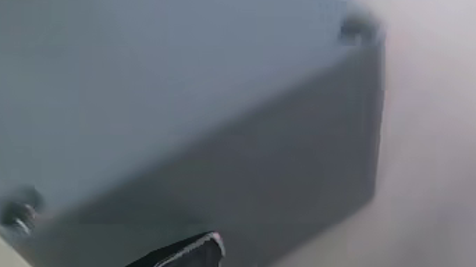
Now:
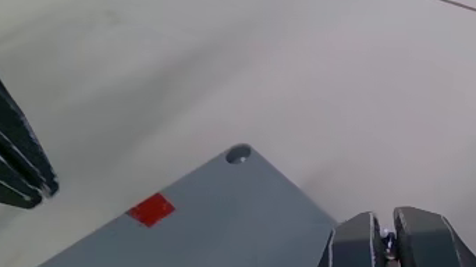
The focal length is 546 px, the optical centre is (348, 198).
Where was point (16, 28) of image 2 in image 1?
out of view
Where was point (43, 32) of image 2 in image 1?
out of view
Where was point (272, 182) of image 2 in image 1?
out of view
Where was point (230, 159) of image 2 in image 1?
out of view
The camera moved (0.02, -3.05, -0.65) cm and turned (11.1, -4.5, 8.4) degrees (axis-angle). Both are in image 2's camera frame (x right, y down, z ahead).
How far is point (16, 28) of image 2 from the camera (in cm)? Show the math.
Match in image 1: out of view, so can't triangulate
Estimated depth ≈ 33.3 cm
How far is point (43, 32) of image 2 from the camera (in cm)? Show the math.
Match in image 1: out of view, so can't triangulate
Estimated depth ≈ 32.7 cm
